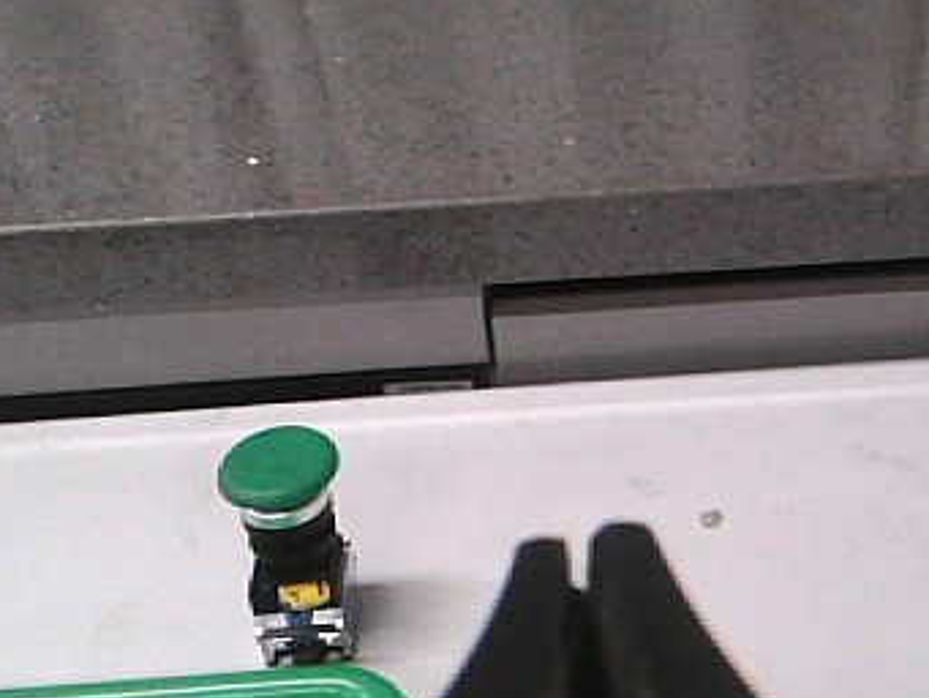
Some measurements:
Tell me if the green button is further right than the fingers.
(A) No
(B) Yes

A

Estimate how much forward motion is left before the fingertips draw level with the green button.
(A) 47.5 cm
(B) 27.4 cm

B

